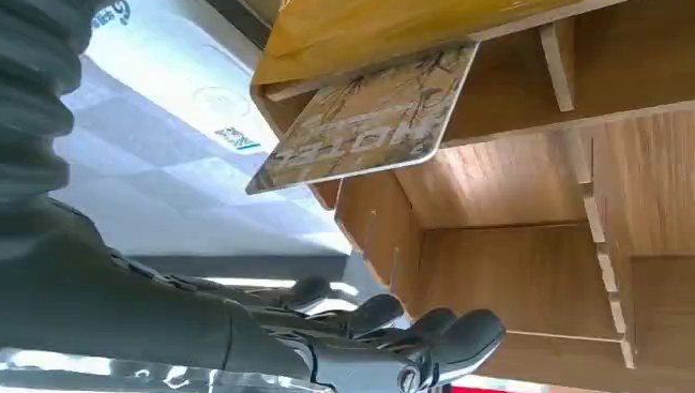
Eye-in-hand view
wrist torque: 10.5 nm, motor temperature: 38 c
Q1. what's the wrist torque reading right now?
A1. the wrist torque is reading 10.5 nm.

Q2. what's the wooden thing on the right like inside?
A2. it's split into open compartments by wooden panels.

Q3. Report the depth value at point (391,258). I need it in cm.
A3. 22.8 centimeters

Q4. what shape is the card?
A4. rectangular with rounded corners

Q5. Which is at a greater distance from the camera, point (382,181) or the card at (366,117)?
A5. point (382,181)

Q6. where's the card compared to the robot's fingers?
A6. the card is above the robot's fingers in the photo, sticking out by the wooden unit.

